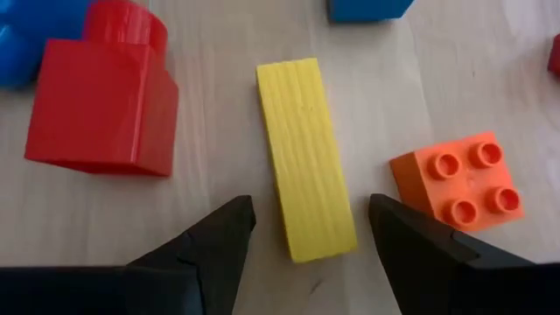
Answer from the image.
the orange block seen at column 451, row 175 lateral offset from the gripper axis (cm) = 4 right
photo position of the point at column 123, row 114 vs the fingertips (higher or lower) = higher
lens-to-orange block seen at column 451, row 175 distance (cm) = 8
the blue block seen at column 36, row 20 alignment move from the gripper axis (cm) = 9 left, then 7 up
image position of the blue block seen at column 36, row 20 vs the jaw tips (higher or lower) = higher
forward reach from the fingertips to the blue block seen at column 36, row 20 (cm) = 1
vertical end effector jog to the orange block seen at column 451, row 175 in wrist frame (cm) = 2 up
